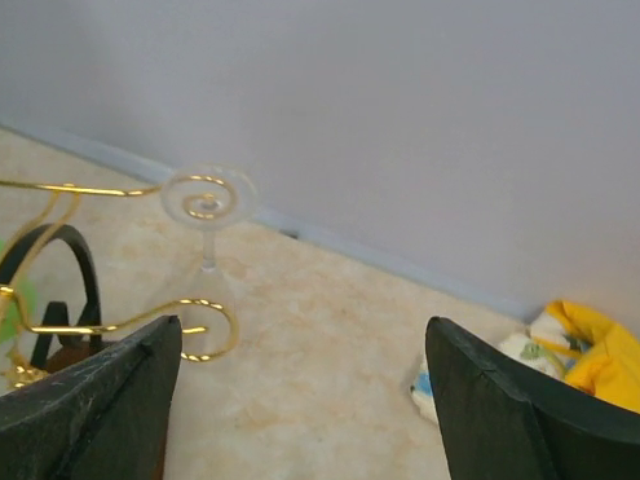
From the viewpoint of this photo, pixel (341, 347) is 0.597 metres away.
Checking pixel (320, 58) against pixel (495, 472), the one with less depth is pixel (495, 472).
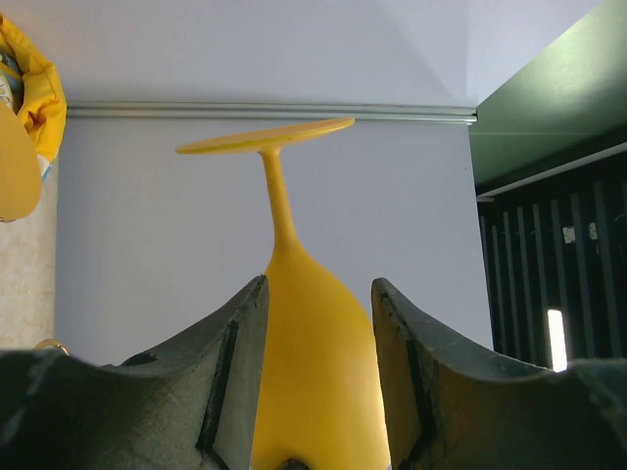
From the viewpoint of this photo, pixel (331, 84) is 0.815 metres away.
Checking pixel (356, 24) against pixel (539, 186), the one with less depth is pixel (356, 24).
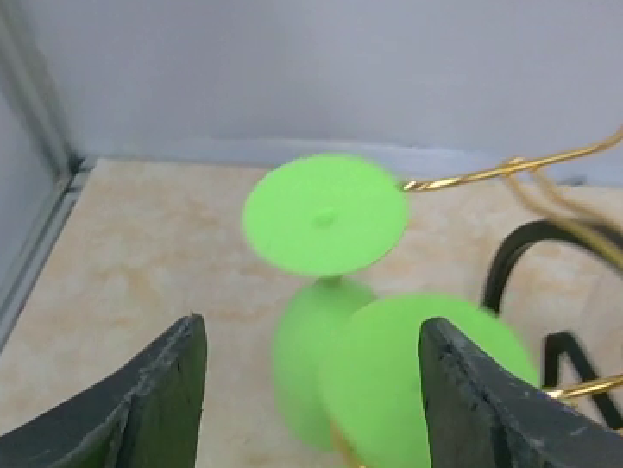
From the viewpoint of this photo, pixel (444, 227) is 0.637 metres away.
Checking pixel (233, 273) against pixel (289, 132), the one with less depth is pixel (233, 273).
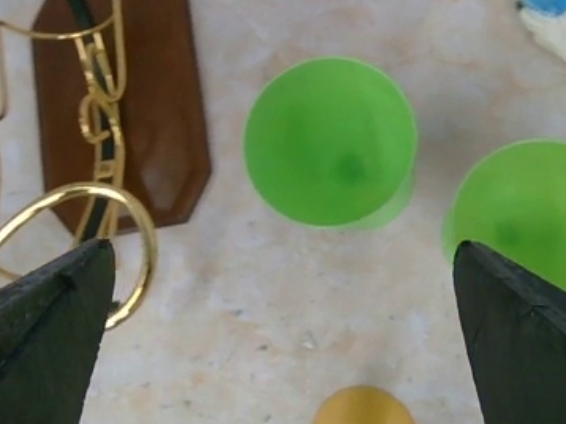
From the viewpoint of this photo, pixel (552, 257) is 0.285 metres away.
Checking pixel (522, 298) against pixel (68, 214), the one with less depth is pixel (522, 298).
